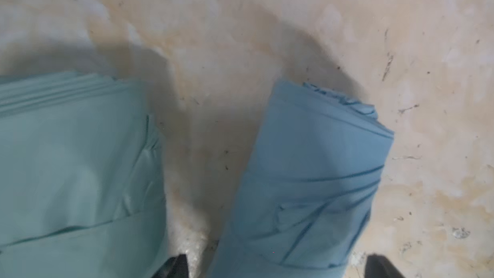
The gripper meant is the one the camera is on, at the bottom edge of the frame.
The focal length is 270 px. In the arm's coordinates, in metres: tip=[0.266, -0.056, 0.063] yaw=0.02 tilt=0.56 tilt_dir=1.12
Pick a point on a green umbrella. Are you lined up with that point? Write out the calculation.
Green umbrella: pixel (44, 188)
Going straight down, the gripper lands at: (278, 261)
Offset right in the picture: about -0.081 m
Offset up in the picture: about 0.028 m
Picture right, in the arm's axes = (cos(yaw), sin(yaw)) = (cos(0.02), sin(0.02)) = (1.000, 0.020)
Picture up, in the arm's axes = (-sin(yaw), cos(yaw)) = (-0.020, 1.000)
Move = offset right * picture right + offset up * picture up = -0.081 * (1.000, 0.020) + 0.028 * (-0.020, 1.000) = (-0.082, 0.026) m
Target = tip + move = (0.266, -0.056) + (-0.082, 0.026) = (0.184, -0.030) m
Distance to move = sqrt((-0.082)^2 + 0.026^2) = 0.086 m
Lined up (within 0.02 m)? 0.086 >= 0.02, so no
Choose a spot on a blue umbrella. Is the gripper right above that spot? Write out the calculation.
Blue umbrella: pixel (305, 183)
Going straight down, the gripper lands at: (278, 261)
Offset right in the picture: about 0.011 m
Offset up in the picture: about 0.028 m
Picture right, in the arm's axes = (cos(yaw), sin(yaw)) = (cos(0.02), sin(0.02)) = (1.000, 0.020)
Picture up, in the arm's axes = (-sin(yaw), cos(yaw)) = (-0.020, 1.000)
Move = offset right * picture right + offset up * picture up = 0.011 * (1.000, 0.020) + 0.028 * (-0.020, 1.000) = (0.010, 0.028) m
Target = tip + move = (0.266, -0.056) + (0.010, 0.028) = (0.276, -0.028) m
Distance to move = sqrt(0.010^2 + 0.028^2) = 0.030 m
Lined up (within 0.02 m)? 0.030 >= 0.02, so no
